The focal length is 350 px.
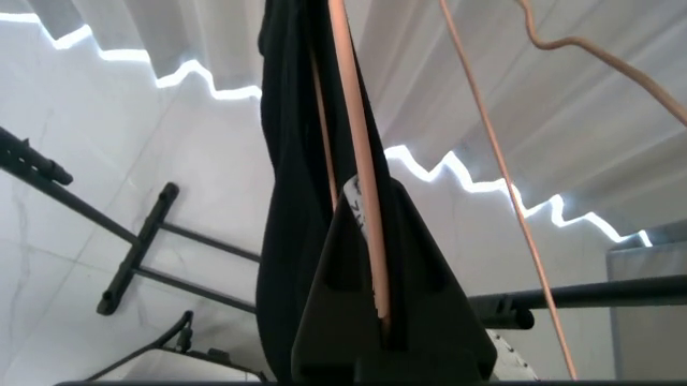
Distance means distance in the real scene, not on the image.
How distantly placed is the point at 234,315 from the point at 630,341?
132.0 cm

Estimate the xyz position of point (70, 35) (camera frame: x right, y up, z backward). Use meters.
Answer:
(-0.908, 0.523, -1.164)

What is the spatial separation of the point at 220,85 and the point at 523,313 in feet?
3.773

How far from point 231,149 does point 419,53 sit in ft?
2.214

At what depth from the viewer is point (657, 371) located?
108.5 cm

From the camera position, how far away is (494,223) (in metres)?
1.273

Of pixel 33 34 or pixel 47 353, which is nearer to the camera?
pixel 47 353

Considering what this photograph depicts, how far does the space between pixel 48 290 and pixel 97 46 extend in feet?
2.626

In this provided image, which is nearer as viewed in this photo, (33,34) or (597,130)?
(597,130)

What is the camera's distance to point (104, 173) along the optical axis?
107.8 centimetres

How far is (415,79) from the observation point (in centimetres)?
91.0

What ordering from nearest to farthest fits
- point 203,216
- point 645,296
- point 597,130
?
point 645,296, point 597,130, point 203,216

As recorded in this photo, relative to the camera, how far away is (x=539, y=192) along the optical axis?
1238 millimetres

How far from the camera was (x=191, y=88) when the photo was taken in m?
1.209

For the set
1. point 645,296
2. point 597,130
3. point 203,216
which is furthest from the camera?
point 203,216

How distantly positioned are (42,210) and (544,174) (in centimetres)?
155.8

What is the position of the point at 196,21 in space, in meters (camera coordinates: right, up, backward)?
(-0.415, 0.491, -1.005)

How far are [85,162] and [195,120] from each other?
0.354 meters

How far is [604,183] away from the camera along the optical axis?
42.58 inches

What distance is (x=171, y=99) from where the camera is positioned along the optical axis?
1.184 m

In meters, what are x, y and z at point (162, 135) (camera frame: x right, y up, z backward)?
(-0.586, 0.185, -1.147)

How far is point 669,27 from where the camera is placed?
2.071 feet

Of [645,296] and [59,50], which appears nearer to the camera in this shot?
[645,296]
